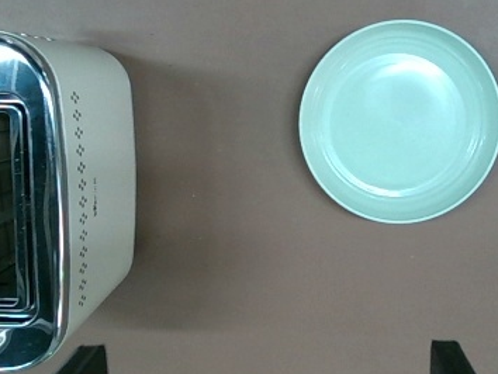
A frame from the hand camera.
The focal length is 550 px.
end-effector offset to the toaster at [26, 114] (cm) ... left 18.3, up 6.8, forward 21.4
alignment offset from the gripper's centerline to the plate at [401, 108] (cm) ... right 10.4, up 6.9
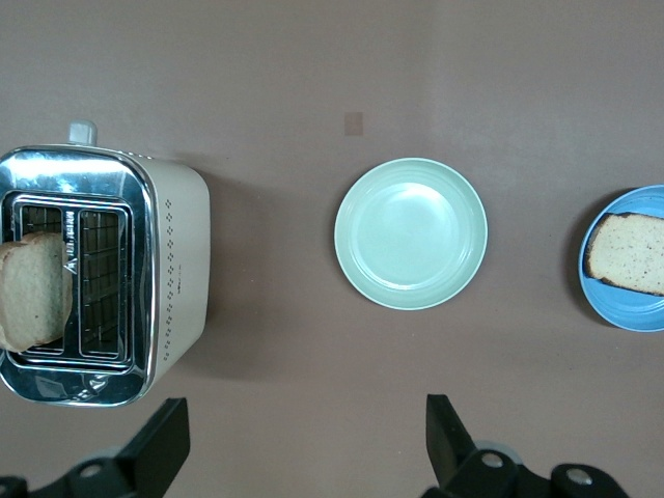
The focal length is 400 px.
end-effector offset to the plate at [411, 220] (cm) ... right 11.1, up 7.3, forward 38.1
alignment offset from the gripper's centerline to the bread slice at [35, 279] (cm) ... left 25.9, up 2.2
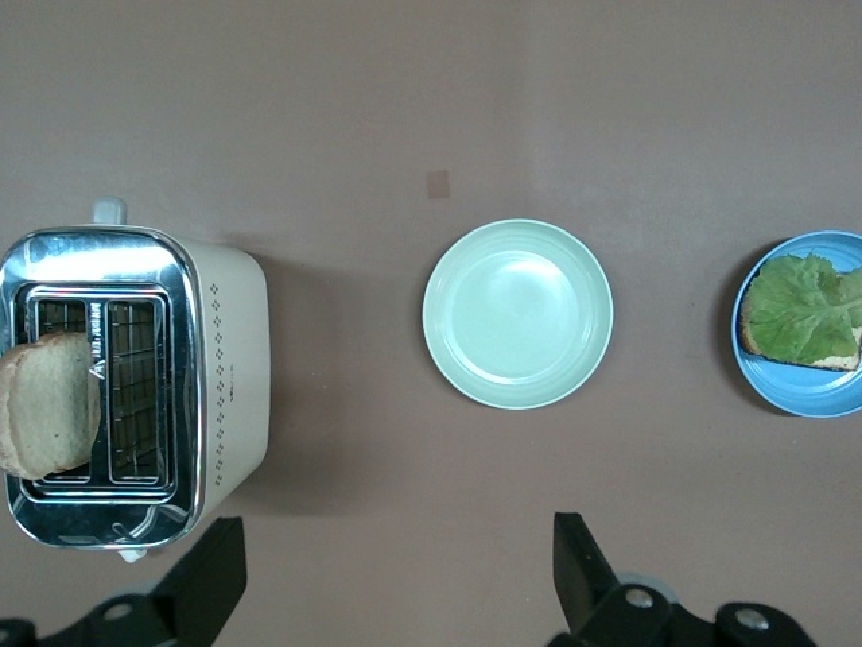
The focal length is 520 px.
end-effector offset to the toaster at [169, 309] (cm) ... left 18.9, up 5.7, forward 22.9
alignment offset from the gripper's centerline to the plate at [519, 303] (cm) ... right 10.0, up 5.4
